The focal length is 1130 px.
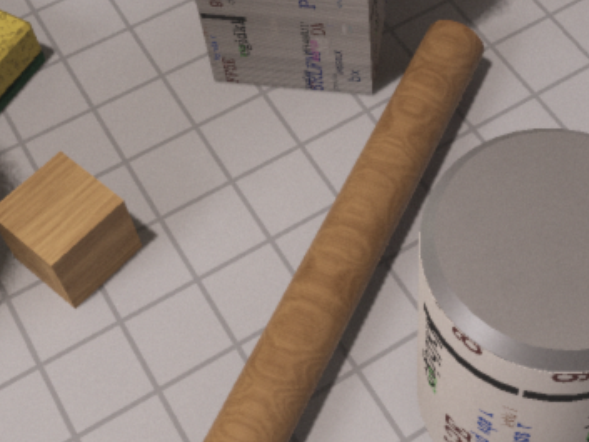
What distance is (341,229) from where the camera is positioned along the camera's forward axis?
1.305 ft

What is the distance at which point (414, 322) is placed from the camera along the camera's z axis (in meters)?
0.405

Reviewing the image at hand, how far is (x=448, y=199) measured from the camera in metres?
0.302

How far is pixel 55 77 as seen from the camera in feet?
1.559

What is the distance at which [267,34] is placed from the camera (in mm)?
434
